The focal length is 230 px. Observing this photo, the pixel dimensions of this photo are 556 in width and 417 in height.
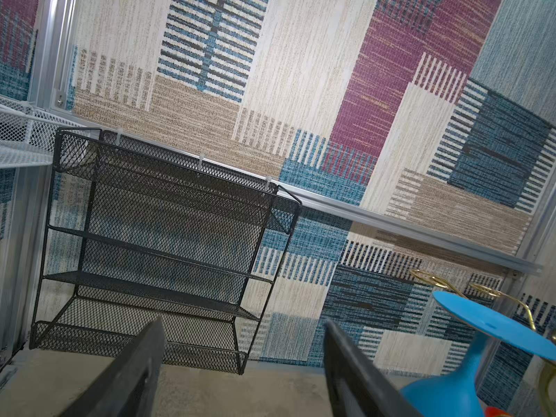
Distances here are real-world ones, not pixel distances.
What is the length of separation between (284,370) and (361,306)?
0.252m

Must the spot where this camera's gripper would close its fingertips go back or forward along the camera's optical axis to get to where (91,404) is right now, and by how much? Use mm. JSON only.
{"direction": "back", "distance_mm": 43}

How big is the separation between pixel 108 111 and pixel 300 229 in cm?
43.8

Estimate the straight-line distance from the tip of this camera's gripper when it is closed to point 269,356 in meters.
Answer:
0.573

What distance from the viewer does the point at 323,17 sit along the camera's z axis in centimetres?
44.5

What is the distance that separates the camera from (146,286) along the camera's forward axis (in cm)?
42.3

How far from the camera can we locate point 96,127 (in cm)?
33.5

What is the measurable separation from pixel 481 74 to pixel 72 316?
0.978 m

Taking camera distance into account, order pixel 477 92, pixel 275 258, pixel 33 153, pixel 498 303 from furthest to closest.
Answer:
pixel 498 303
pixel 477 92
pixel 275 258
pixel 33 153

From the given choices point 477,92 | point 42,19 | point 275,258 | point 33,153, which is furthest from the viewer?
point 477,92

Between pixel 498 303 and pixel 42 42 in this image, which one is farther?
pixel 498 303

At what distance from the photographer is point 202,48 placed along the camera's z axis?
391 mm

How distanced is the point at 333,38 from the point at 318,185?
270mm

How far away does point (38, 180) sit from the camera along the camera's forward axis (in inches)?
13.22

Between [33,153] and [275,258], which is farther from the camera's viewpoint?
[275,258]

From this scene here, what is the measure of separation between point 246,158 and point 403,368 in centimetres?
73.9

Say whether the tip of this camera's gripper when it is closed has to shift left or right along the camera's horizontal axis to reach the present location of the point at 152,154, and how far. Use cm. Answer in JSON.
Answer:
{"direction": "left", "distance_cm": 20.1}

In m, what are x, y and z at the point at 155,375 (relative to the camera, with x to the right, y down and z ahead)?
(-0.046, 0.058, 0.083)

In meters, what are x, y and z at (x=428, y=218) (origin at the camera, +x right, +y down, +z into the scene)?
(0.381, 0.021, 0.668)

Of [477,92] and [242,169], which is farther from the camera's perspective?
[477,92]

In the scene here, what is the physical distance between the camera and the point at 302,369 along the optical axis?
23.14 inches

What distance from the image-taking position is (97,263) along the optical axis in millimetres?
392

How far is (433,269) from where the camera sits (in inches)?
28.41

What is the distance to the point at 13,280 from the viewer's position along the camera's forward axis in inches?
13.54

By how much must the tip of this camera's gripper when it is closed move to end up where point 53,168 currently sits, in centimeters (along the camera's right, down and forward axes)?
(-25.1, -9.2, 14.3)

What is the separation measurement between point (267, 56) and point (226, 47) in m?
0.076

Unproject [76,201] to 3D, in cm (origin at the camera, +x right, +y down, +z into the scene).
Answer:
(-37.0, -1.2, 38.0)
